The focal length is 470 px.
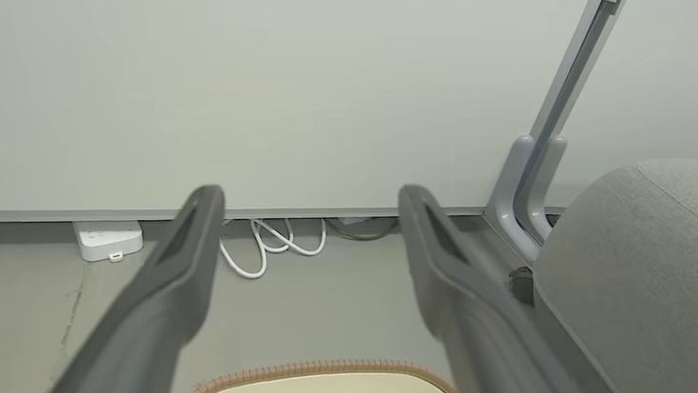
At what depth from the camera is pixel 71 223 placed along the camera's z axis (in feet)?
2.574

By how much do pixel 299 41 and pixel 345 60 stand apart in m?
0.075

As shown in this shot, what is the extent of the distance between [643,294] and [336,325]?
1.340 ft

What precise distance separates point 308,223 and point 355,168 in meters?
0.178

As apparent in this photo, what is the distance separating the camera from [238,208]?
2.537ft

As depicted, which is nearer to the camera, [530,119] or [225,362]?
[225,362]

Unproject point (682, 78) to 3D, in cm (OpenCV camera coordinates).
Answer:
(63.2, -22.3, 88.3)

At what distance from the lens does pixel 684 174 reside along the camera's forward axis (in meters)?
0.577

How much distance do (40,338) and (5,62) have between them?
0.361 m

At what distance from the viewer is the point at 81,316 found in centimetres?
64.0

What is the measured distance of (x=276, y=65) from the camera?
2.129 feet

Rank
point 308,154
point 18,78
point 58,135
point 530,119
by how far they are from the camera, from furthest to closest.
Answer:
point 530,119 → point 308,154 → point 58,135 → point 18,78

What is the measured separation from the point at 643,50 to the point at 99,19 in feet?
2.862

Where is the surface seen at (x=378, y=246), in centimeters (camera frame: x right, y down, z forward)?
(5.6, 9.5, 90.9)

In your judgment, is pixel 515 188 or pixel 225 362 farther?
pixel 515 188

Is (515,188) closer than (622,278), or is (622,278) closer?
(622,278)

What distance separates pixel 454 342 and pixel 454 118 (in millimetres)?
755

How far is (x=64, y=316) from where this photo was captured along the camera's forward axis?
63.3 centimetres

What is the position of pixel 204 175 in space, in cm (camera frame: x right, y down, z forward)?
(-22.6, -3.3, 71.7)

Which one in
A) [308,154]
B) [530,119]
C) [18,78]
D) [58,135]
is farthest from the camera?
[530,119]

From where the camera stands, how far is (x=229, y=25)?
59.7 centimetres

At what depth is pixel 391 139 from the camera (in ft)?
2.564

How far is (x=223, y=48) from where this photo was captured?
61.3 cm
